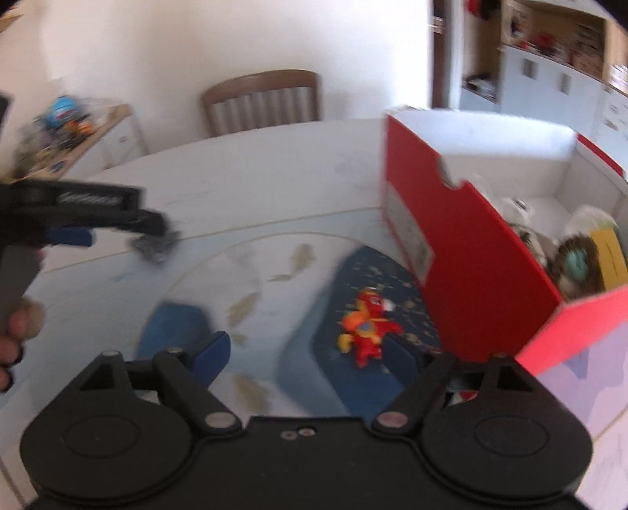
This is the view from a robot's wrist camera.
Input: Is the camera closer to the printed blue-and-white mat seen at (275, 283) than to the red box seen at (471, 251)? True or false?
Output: False.
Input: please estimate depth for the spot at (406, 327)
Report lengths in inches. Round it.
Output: 8 in.
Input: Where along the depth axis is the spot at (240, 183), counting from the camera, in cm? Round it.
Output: 37 cm.
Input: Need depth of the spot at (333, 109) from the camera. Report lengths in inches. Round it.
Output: 44 in.
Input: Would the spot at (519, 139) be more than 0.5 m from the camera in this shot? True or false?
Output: False.
